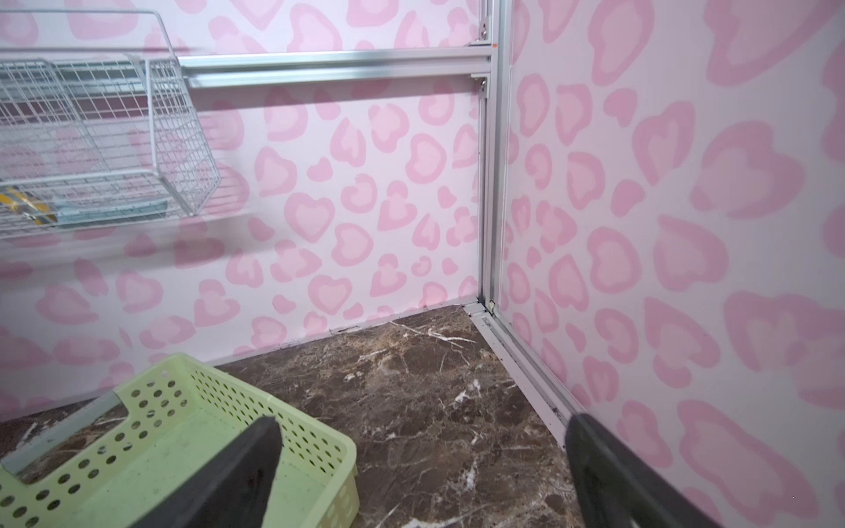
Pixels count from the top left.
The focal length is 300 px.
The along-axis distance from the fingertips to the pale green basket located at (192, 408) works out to 20.3 cm.
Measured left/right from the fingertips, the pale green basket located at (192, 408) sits 30.1 cm left.
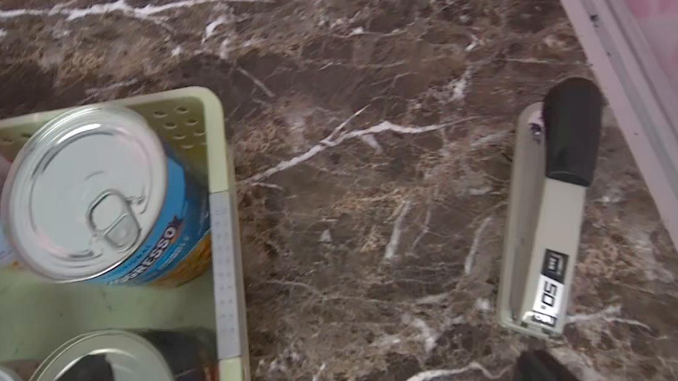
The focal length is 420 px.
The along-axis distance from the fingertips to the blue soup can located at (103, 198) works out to 11.3 cm.
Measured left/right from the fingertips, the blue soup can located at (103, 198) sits 10.5 cm left.
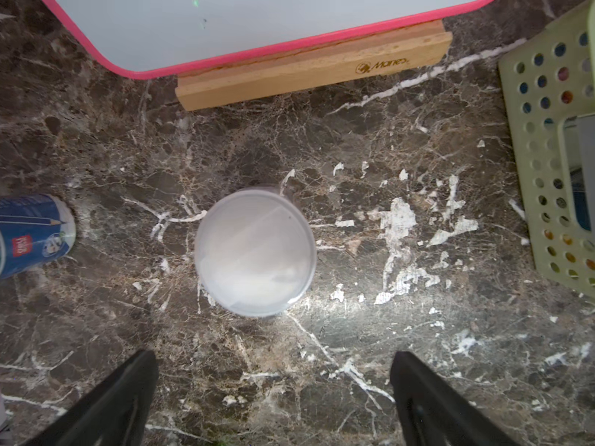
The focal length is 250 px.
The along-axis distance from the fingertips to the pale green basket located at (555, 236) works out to 12.1 cm.
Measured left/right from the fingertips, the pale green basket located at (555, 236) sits 23.9 cm right.
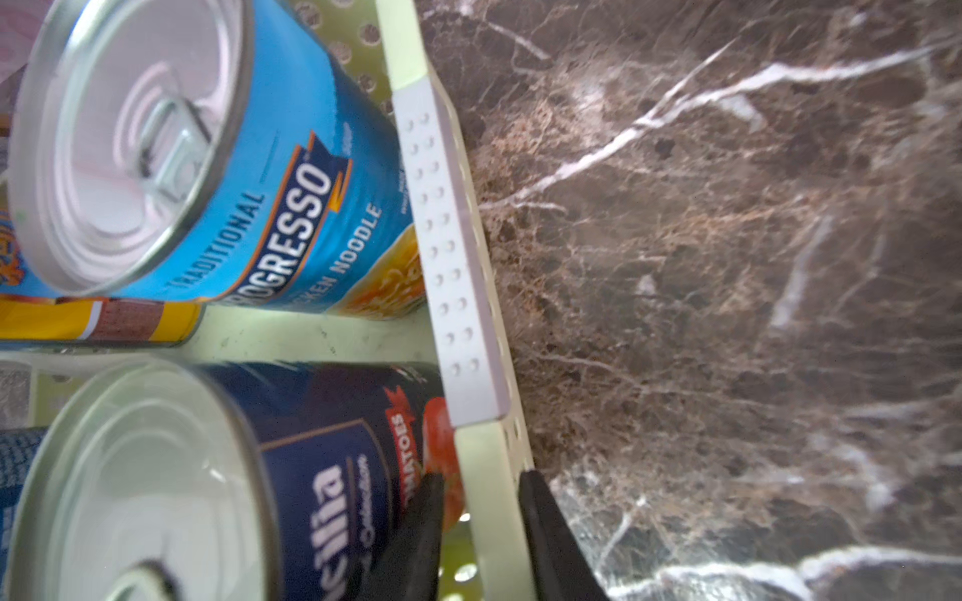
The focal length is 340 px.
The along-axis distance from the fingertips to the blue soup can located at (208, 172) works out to 0.6 cm.
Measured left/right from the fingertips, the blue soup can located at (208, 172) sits 5.3 cm left.
